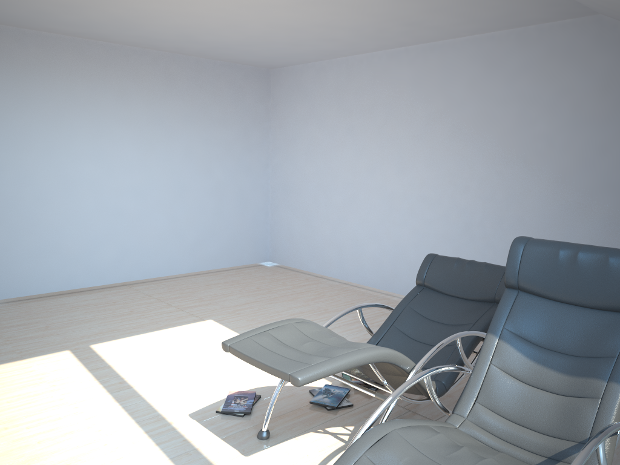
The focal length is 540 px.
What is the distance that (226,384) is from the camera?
3914mm

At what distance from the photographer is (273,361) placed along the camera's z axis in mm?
2556

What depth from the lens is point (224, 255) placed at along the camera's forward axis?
306 inches

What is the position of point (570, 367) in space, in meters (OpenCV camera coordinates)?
(1.20, 0.62, 2.47)

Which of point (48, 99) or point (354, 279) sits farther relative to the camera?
point (354, 279)

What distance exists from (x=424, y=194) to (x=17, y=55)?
465 centimetres

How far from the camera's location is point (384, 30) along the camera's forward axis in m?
5.41

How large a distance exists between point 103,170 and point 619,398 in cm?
582

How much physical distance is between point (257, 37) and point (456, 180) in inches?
105

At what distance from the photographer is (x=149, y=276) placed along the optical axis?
23.0ft

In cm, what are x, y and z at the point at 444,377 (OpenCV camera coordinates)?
(79, 85, 315)

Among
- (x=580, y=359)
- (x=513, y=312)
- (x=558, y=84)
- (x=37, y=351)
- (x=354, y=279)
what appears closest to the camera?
(x=580, y=359)

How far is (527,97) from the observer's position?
16.9 ft

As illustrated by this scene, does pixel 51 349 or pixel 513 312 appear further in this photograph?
pixel 51 349

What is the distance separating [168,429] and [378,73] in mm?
4792

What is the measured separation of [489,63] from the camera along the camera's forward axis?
542 centimetres

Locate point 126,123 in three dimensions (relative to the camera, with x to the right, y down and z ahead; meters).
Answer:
(-2.25, -1.34, 6.56)

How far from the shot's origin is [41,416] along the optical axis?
11.1 feet

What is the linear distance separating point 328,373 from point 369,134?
4638mm

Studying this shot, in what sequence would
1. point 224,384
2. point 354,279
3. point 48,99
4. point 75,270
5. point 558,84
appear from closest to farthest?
point 224,384 < point 558,84 < point 48,99 < point 75,270 < point 354,279

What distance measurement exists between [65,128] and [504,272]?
4998 mm

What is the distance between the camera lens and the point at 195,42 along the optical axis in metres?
6.20

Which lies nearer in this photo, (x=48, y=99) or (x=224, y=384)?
(x=224, y=384)
